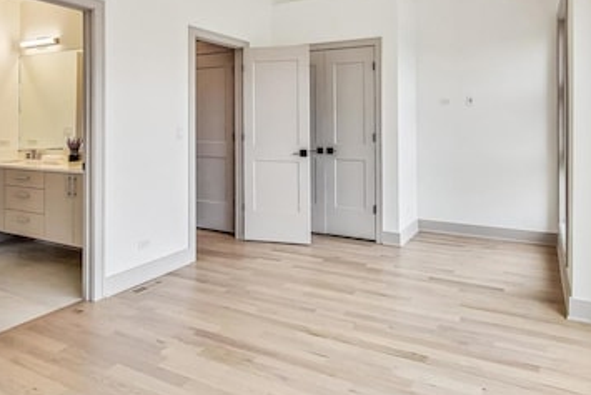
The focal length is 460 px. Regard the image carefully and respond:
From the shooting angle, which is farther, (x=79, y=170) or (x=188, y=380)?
(x=79, y=170)

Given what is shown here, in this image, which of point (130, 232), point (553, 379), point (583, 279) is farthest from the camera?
point (130, 232)

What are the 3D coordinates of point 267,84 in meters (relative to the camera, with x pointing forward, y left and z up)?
(5.03, 0.31, 1.28)

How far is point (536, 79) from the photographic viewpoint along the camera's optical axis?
4763 millimetres

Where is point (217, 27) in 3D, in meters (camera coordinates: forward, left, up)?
(4.50, 0.79, 1.72)

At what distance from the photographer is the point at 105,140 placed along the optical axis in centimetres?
351

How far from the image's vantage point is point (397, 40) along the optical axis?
4.72 m

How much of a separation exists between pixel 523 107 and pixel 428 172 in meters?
1.25

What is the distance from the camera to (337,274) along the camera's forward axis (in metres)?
4.13

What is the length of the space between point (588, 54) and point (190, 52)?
3169 mm

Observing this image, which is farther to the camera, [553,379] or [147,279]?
[147,279]

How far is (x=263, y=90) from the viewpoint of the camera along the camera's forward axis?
16.6 feet

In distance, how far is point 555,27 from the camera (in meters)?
4.63

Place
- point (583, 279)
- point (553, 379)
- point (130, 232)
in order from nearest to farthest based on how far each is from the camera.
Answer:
point (553, 379)
point (583, 279)
point (130, 232)

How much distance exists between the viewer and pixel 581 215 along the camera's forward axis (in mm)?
2980

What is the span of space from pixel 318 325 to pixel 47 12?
14.8 feet

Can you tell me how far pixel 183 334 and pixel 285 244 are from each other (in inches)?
88.0

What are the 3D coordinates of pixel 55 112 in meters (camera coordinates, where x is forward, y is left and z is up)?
(5.06, 2.64, 0.96)

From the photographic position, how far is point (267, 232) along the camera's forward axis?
17.2ft

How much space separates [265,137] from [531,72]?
2.96 m

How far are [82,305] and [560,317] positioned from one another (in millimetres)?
3315

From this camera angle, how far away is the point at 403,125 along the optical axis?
16.4 feet

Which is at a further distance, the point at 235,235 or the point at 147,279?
the point at 235,235
